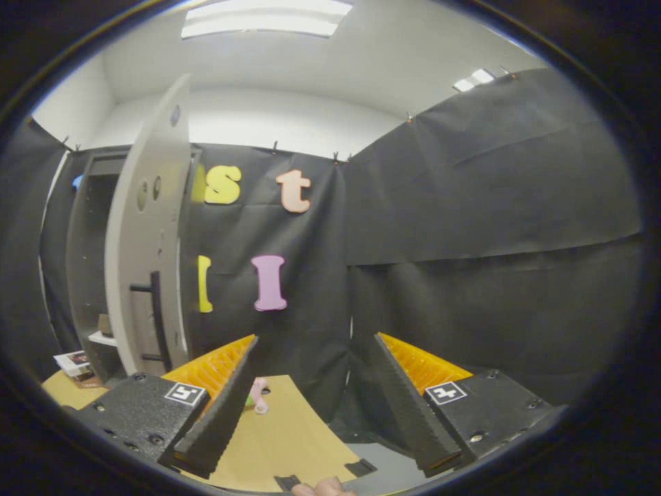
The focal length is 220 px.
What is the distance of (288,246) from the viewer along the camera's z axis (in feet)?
3.679

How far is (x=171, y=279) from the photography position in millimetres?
409

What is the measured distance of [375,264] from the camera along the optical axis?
3.314 ft

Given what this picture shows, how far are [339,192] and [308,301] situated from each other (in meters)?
0.713

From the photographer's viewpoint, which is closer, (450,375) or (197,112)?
(450,375)

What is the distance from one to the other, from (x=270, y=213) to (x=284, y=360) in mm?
923

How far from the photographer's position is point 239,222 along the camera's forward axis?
1.055 metres

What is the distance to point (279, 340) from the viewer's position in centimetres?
106.4

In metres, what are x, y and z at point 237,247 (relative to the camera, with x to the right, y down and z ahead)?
(-0.459, -0.003, 1.037)

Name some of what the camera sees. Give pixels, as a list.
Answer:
- light shelf [102, 337]
- shoe cabinet [93, 269]
- black cloth wall [485, 206]
- tan desk [278, 435]
- person [323, 488]
- dark bar handle [156, 320]

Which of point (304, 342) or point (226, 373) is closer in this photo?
point (226, 373)

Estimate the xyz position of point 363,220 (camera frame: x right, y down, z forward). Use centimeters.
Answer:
(16.5, -16.0, 109.7)

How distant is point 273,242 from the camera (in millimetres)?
1110

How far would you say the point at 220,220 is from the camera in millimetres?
1011

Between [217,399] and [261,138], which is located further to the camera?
[261,138]

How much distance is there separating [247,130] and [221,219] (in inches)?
27.52

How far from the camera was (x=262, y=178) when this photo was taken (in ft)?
3.672

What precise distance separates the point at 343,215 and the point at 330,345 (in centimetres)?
83.1
